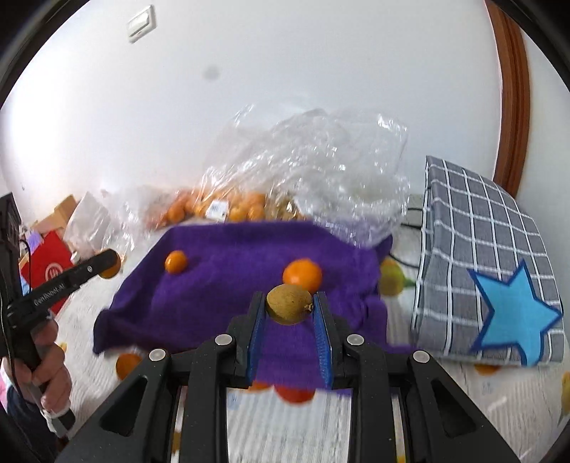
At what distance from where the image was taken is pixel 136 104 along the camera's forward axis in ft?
1.224

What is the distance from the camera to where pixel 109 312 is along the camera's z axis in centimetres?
19.6

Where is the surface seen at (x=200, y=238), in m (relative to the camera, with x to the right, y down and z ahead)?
(-0.147, -0.006, 0.345)

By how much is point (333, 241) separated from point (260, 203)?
6.91 inches

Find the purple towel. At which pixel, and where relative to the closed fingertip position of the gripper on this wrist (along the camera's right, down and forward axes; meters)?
(228, 285), offset (-0.079, 0.019, 0.143)

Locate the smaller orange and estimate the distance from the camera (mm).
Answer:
[175,261], 294 mm

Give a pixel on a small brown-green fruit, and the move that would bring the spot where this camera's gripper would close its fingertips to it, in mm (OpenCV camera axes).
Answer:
(289, 303), offset (-1, -5, -20)

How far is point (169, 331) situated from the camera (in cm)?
22.1

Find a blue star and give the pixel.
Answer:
(515, 313)

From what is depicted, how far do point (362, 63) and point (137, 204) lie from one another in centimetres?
52.5

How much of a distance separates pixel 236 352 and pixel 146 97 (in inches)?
23.13

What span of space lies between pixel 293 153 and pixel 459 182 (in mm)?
289

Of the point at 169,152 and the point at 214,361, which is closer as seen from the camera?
the point at 214,361

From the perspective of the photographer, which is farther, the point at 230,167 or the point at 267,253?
the point at 230,167

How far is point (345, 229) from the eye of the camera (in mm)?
271

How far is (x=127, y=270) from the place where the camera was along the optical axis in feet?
1.089

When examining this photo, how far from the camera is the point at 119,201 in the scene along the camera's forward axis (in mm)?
337

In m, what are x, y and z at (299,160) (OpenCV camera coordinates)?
(0.018, -0.137, 0.352)

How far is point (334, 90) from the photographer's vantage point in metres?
0.331

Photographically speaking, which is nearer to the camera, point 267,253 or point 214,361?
point 214,361

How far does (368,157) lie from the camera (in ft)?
0.830
